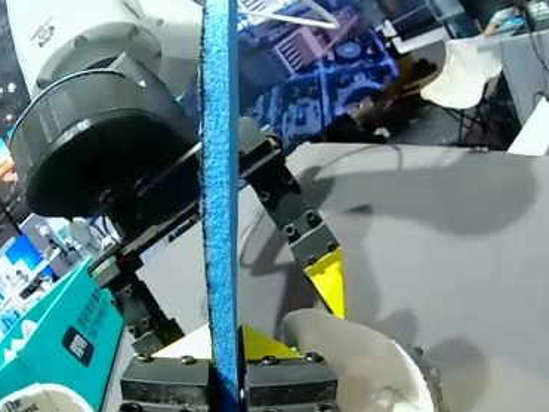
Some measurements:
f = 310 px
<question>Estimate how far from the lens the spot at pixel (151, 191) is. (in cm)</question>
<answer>14.9</answer>
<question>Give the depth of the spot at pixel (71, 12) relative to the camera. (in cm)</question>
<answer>13.3</answer>
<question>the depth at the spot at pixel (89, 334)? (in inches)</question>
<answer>16.4</answer>
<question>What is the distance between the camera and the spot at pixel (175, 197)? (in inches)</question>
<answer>6.1</answer>
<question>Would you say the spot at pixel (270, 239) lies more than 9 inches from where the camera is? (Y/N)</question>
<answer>Y</answer>
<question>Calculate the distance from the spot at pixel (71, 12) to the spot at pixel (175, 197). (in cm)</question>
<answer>13.5</answer>
